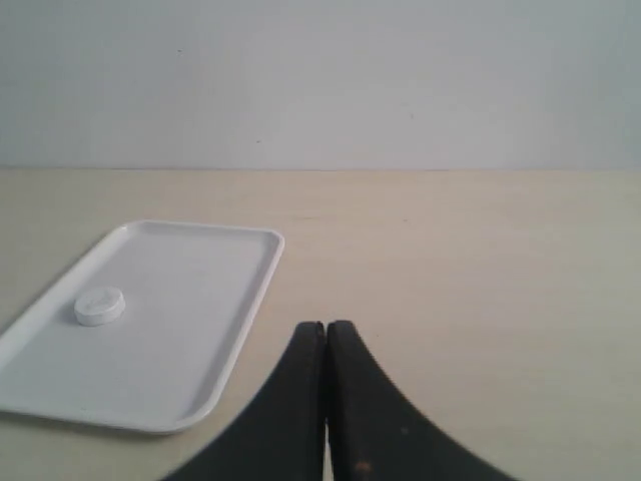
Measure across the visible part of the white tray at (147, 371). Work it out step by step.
Physical span: about 19.4 cm
Opposite edges: (31, 305), (245, 336)
Span in pixels = sqrt((245 - 31)^2 + (336 - 305)^2) = 216 px
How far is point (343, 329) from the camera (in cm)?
11.2
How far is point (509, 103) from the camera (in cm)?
63.7
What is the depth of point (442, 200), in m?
0.619
